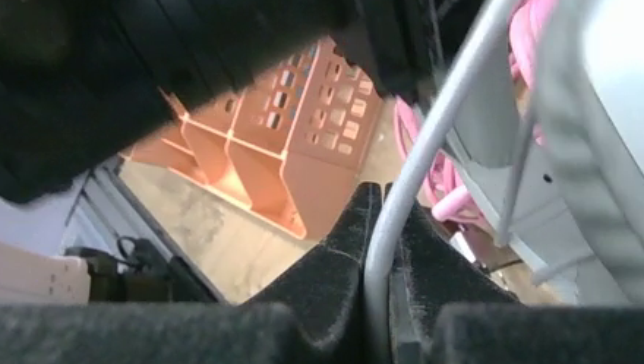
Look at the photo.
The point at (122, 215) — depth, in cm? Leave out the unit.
86.0

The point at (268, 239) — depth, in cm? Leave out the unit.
65.0

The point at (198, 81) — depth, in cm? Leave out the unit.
17.2

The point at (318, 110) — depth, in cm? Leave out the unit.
52.7

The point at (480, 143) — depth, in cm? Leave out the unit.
21.6

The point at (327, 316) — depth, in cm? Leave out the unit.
7.5

